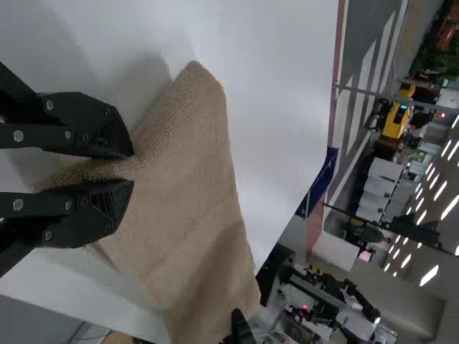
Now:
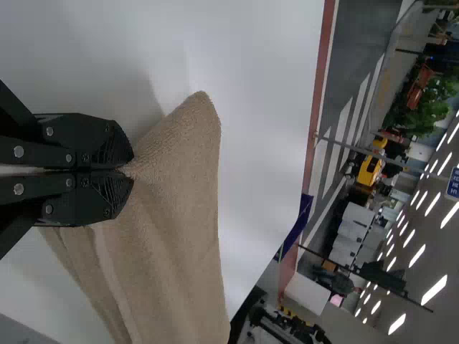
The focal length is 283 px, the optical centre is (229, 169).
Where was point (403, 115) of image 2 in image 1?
[432, 58]
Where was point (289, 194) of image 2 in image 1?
[314, 127]
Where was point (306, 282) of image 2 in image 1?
[334, 240]
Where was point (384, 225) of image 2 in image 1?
[413, 179]
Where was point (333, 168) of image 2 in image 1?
[357, 122]
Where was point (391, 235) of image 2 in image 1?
[420, 189]
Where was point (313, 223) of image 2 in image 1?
[338, 182]
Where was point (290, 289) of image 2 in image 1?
[318, 247]
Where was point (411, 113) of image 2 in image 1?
[442, 55]
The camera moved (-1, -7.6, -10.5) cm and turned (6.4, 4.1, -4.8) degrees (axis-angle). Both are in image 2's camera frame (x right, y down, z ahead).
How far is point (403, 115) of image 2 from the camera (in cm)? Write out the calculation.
In image 1: (432, 58)
Lens distortion: small
Corrected for the turn = (432, 58) rotated by (-6.4, -4.1, 4.8) degrees = (403, 112)
Shift in y = 112 - 115 = -3 px, too small to triangulate
Depth by eye ~ 955.6 cm
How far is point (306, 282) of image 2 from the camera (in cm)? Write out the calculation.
In image 1: (334, 240)
Lens distortion: small
Corrected for the turn = (334, 240) rotated by (-6.4, -4.1, 4.8) degrees = (307, 281)
Shift in x = 307 - 306 = 1 px, too small to triangulate
Depth by eye ~ 642.9 cm
